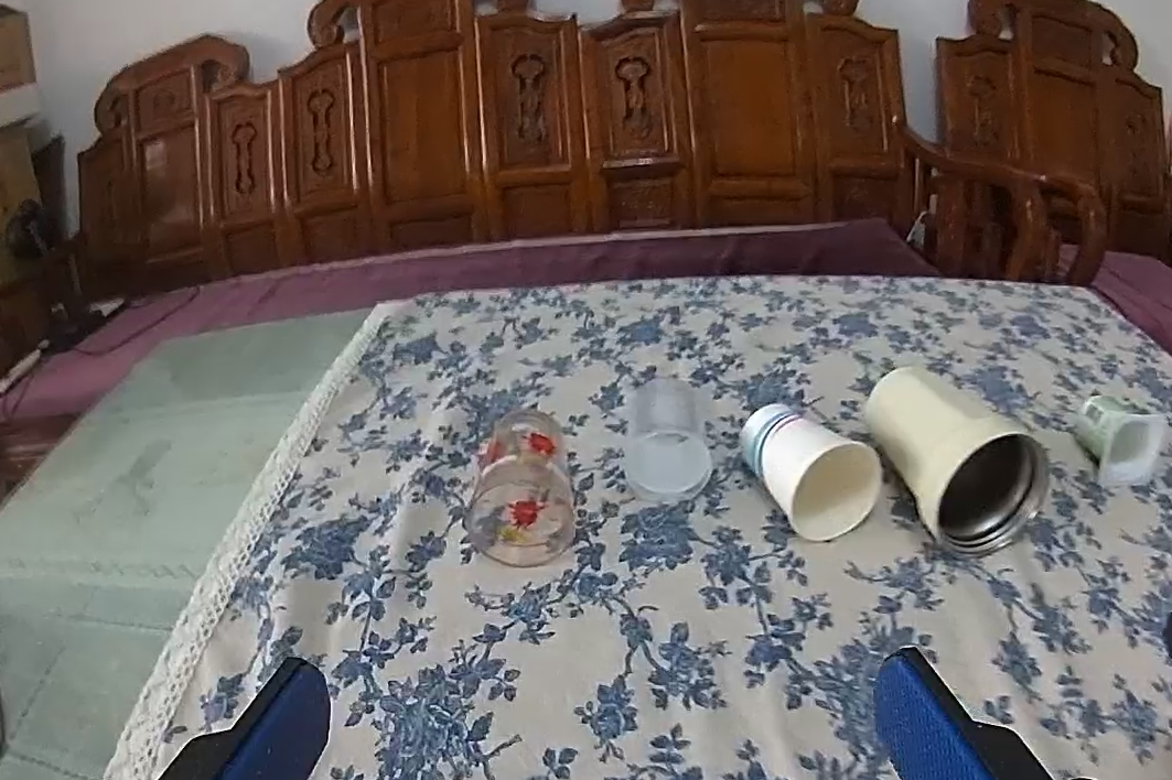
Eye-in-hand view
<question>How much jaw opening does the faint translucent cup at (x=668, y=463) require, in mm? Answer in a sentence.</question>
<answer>The faint translucent cup at (x=668, y=463) is roughly 52 millimetres across.</answer>
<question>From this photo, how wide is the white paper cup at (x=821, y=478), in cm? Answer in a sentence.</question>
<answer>A grasp on the white paper cup at (x=821, y=478) requires a jaw opening of about 5.9 centimetres.</answer>
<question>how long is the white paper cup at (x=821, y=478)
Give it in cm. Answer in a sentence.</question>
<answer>The overall length of the white paper cup at (x=821, y=478) works out to 9.9 centimetres.</answer>
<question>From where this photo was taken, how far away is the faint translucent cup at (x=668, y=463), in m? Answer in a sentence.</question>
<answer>Measured from the camera, the faint translucent cup at (x=668, y=463) is 0.456 metres away.</answer>
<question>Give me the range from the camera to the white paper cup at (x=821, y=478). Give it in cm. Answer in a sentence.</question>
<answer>The distance between the lens and the white paper cup at (x=821, y=478) is 40.8 centimetres.</answer>
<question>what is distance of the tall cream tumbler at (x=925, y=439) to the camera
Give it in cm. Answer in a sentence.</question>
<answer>From where the picture was taken, the tall cream tumbler at (x=925, y=439) is about 39.7 centimetres away.</answer>
